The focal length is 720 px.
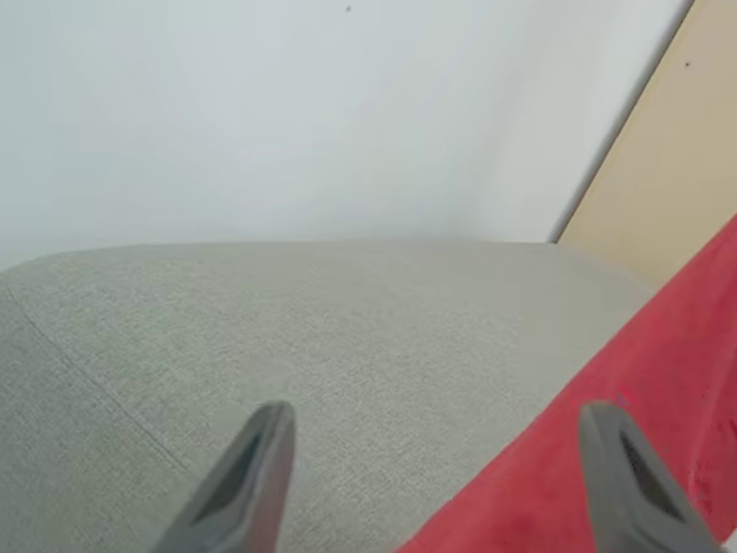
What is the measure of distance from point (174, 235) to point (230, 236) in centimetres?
8.0

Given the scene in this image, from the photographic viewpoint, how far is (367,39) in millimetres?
836

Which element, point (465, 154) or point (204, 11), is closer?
point (204, 11)

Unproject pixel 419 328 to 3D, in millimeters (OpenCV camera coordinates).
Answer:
(45, 45, 615)

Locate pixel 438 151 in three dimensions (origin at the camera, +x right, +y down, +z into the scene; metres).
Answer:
(0.105, -0.178, 1.074)

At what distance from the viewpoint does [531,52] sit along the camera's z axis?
111.0cm

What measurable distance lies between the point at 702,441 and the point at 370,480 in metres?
0.236

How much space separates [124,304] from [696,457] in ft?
1.265

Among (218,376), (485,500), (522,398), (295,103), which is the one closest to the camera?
(485,500)

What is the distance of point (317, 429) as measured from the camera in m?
0.432

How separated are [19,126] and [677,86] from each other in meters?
1.123

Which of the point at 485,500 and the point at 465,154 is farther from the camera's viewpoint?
the point at 465,154

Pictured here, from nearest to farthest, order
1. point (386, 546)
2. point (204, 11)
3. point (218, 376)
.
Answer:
point (386, 546)
point (218, 376)
point (204, 11)

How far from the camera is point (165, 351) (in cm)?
45.8

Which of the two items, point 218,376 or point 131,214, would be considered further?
point 131,214

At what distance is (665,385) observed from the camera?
21.2 cm

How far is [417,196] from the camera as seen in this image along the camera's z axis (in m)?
1.098

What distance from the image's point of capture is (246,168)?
80.5 cm

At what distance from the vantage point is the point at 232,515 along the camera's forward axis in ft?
0.279

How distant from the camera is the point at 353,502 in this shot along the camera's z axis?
394 millimetres

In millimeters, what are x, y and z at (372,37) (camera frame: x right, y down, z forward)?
(7, -258, 840)

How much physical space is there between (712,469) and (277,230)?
728mm

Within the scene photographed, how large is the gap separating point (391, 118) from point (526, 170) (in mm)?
456
